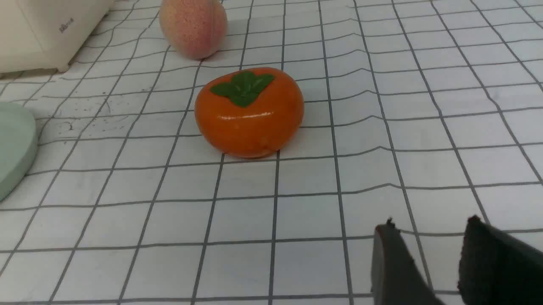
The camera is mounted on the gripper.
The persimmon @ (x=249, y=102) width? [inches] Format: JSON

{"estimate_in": 3.3}

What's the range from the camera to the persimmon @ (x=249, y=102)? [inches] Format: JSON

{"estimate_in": 11.2}

